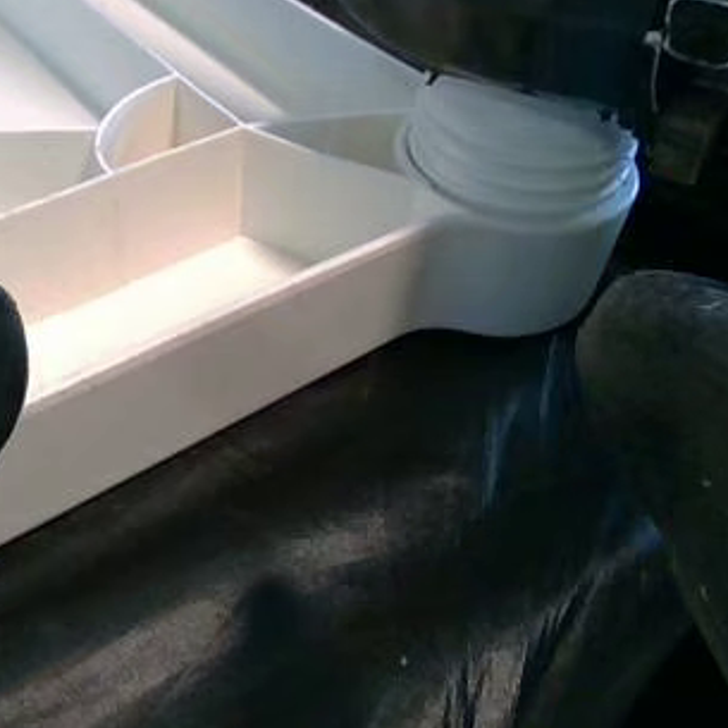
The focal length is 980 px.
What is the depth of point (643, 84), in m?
0.164
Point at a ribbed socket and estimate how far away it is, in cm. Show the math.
Position in the image: (514, 194)
Opposite edges: (402, 133), (636, 183)
Span in the image = √((636 − 402)² + (183 − 133)²) = 239 px
Real span ≈ 4.7 cm
Depth = focal length × real span / span in the image = 980 × 4.7 / 239 = 19.3 cm
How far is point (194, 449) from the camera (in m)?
0.176
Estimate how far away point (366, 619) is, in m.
0.153
